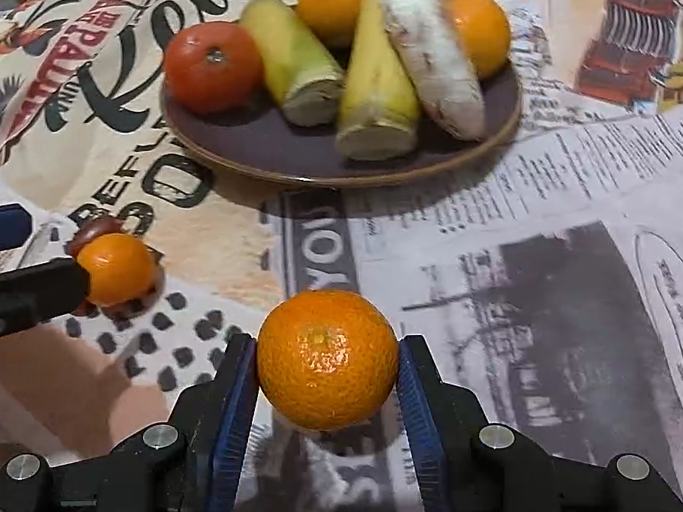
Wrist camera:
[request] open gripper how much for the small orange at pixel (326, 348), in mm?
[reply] around 34 millimetres
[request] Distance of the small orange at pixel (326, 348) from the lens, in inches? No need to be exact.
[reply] around 4 inches
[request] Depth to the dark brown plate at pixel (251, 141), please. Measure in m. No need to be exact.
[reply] around 0.22 metres
